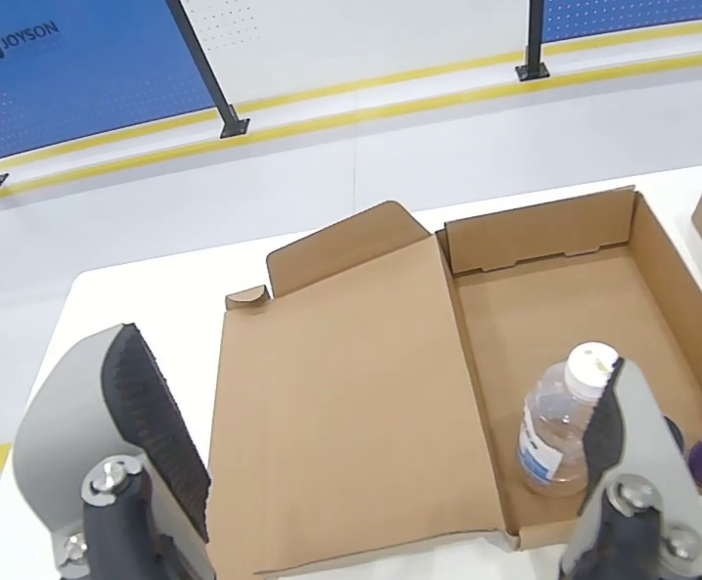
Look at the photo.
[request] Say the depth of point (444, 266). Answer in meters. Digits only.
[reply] 0.476
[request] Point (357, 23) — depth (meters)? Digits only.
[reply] 2.177
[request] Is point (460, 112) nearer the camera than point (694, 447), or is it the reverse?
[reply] point (694, 447)
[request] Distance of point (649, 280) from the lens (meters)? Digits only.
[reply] 0.466
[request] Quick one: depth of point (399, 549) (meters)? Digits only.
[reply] 0.375
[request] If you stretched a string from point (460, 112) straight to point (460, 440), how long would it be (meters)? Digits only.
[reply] 2.091
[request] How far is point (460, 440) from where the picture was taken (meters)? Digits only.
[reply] 0.360
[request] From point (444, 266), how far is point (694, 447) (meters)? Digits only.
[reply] 0.277
